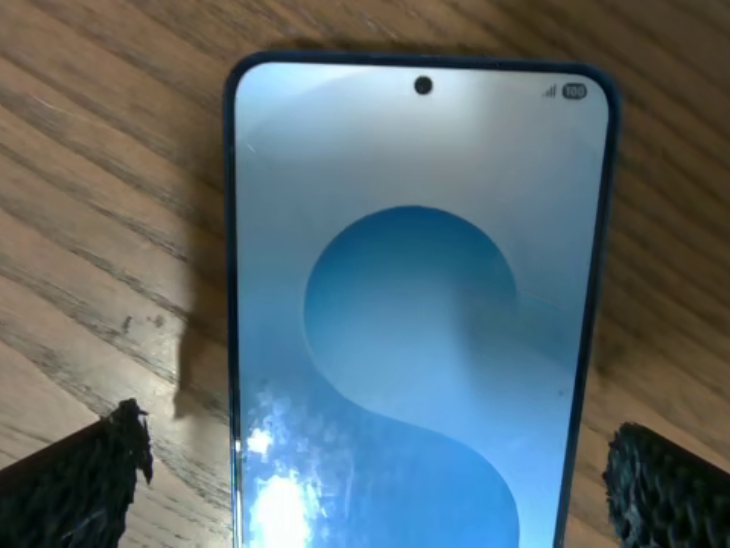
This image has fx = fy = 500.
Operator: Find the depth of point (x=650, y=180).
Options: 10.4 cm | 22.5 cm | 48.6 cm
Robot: 10.4 cm
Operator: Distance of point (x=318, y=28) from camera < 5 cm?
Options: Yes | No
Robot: No
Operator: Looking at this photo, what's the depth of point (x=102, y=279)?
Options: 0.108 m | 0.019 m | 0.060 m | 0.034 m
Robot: 0.108 m
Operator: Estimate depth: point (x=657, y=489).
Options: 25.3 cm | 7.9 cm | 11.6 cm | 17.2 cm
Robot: 7.9 cm
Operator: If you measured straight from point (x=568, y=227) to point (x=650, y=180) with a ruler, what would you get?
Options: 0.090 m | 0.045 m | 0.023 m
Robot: 0.023 m
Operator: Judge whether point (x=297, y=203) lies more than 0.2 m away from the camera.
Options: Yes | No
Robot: No
